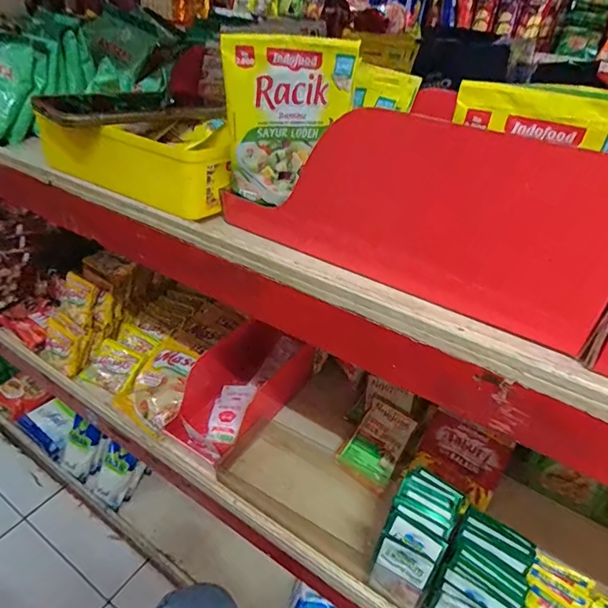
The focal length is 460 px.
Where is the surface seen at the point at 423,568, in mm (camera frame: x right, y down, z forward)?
(128, 282, 488)

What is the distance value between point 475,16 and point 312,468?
4.902ft

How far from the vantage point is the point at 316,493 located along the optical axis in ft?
2.132

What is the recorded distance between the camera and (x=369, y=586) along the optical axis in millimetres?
536

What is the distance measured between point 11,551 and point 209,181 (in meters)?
1.106

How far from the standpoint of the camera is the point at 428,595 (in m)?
0.492

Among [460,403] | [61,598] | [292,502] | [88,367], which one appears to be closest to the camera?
[460,403]

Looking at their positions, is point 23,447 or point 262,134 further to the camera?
point 23,447

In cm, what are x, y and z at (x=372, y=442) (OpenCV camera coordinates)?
(10.2, 20.7, 68.2)

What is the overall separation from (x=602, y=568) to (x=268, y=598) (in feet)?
1.972

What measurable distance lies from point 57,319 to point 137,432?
0.263 meters

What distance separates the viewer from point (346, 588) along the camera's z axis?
54.2cm

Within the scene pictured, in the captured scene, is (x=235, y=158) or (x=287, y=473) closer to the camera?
(x=235, y=158)

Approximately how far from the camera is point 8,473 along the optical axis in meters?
1.144

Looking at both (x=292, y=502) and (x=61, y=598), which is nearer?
(x=292, y=502)

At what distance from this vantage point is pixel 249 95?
346 mm

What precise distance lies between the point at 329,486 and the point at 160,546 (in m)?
0.535

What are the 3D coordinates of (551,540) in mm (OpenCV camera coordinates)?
(445, 424, 820)

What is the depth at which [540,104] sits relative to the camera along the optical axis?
0.261 meters

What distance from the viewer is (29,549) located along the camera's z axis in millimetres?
1052

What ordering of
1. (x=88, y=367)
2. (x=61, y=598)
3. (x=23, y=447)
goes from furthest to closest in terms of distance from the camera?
(x=23, y=447), (x=61, y=598), (x=88, y=367)

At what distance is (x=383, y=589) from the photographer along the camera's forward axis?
0.524 metres

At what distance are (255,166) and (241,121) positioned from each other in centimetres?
3.6
